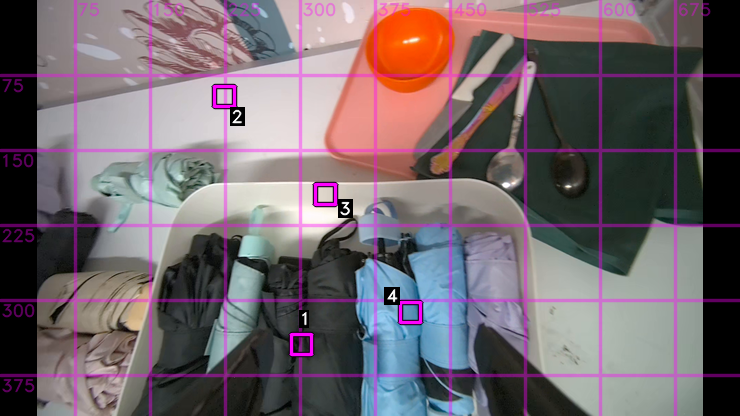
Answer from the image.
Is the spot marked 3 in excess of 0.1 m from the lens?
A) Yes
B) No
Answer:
A
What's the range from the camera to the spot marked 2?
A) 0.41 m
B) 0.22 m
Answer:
A
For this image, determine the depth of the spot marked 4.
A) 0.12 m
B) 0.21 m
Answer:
B
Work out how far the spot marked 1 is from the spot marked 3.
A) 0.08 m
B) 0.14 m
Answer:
B
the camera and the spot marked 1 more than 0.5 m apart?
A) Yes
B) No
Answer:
B
